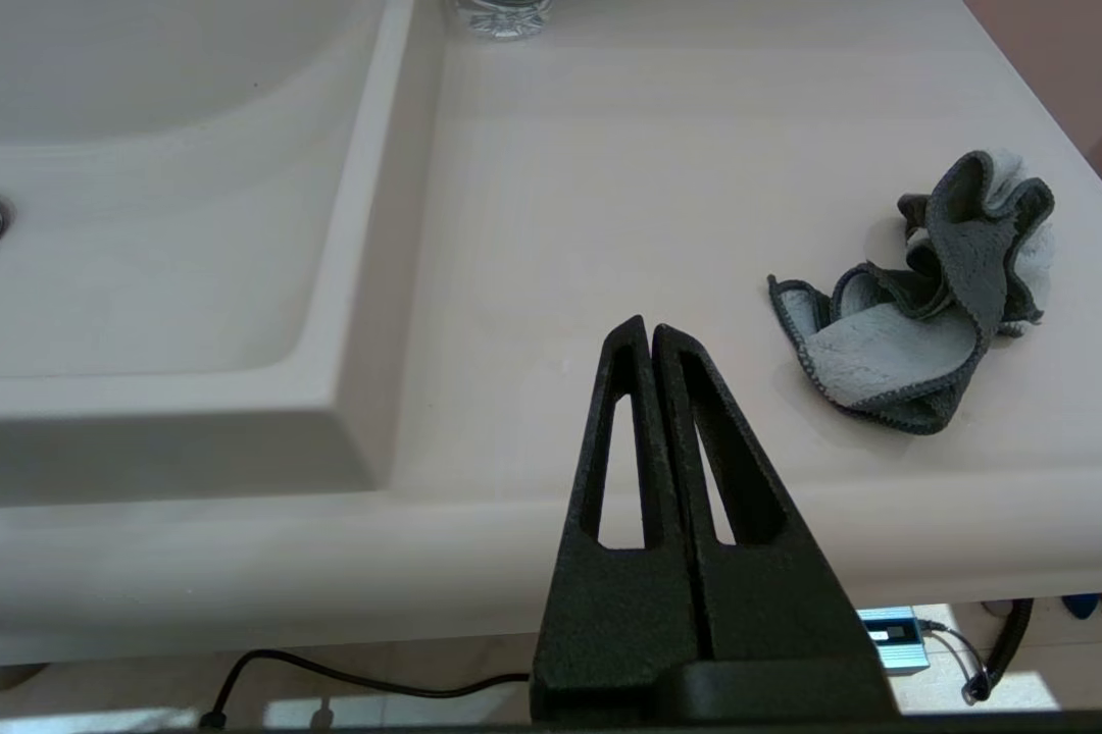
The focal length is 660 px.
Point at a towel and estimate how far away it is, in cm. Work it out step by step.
Position in the image: (933, 297)
Endpoints: (810, 381), (1049, 232)
Size in the image = sqrt((1049 - 810)^2 + (381 - 232)^2) = 282 px
Physical size: about 12.4 cm
Depth = focal length * physical size / size in the image = 660 * 12.4 / 282 = 29.0 cm
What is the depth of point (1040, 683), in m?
0.913
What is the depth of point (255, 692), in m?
0.819
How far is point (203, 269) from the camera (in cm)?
35.9
